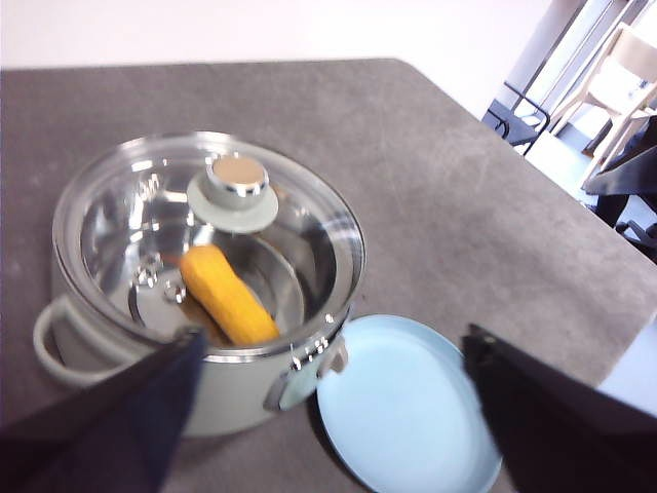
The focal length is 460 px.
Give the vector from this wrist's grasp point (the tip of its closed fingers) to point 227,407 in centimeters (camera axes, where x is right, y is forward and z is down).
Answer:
(-8.1, 21.5, 9.2)

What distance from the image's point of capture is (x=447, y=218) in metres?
0.743

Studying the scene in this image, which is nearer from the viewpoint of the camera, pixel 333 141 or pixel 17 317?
pixel 17 317

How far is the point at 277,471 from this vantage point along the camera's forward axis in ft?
1.311

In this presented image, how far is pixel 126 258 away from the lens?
42.1 centimetres

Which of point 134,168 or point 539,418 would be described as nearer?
point 539,418

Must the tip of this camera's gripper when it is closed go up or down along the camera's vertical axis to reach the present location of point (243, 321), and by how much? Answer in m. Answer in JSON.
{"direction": "down", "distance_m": 0.036}

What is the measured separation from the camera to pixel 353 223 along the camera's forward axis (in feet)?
1.387

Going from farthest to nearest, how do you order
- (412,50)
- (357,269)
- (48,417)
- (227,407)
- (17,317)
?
(412,50), (17,317), (357,269), (227,407), (48,417)

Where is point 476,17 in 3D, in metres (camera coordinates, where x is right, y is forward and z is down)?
(0.375, 1.253, -0.613)

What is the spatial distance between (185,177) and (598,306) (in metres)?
0.626

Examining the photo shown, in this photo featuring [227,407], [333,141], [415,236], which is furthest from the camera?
[333,141]

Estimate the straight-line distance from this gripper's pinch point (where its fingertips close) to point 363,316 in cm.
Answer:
41.9

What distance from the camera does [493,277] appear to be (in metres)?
0.678

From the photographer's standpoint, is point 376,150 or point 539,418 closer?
point 539,418

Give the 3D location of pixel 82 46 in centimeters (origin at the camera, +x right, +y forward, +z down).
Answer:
(-37.3, 68.8, -29.5)

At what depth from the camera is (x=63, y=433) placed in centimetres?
7.8

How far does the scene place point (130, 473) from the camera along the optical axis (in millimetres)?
93

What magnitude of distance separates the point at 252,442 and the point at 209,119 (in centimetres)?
48.9

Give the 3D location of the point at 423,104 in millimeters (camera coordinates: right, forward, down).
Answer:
(187, 1006, -308)

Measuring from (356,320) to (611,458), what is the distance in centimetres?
45.1

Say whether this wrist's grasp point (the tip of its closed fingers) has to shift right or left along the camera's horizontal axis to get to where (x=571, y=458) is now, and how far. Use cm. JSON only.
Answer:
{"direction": "right", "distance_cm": 4.3}

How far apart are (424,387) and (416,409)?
2.9cm

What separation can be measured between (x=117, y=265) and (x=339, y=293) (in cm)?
19.6

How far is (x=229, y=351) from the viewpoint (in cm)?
30.9

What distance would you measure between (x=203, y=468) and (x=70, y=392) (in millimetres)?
130

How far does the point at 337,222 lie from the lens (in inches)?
17.27
